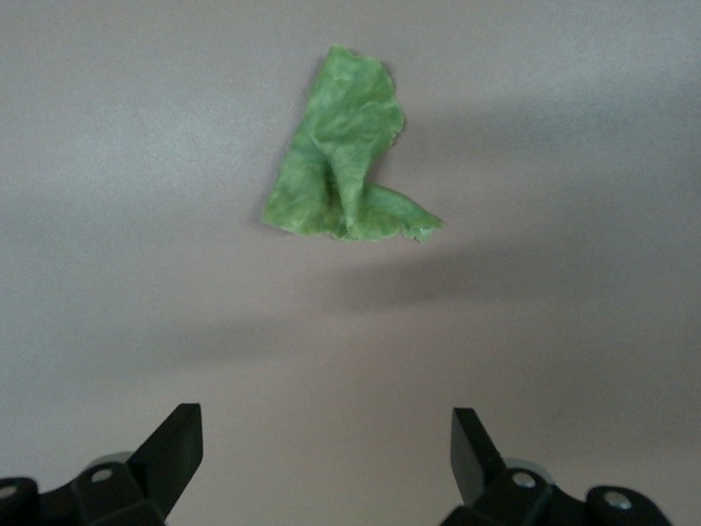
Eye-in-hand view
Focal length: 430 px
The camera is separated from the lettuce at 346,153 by 24.2 centimeters.
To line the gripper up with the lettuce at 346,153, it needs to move 0.6 centimeters to the right.
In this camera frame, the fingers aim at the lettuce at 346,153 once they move up.
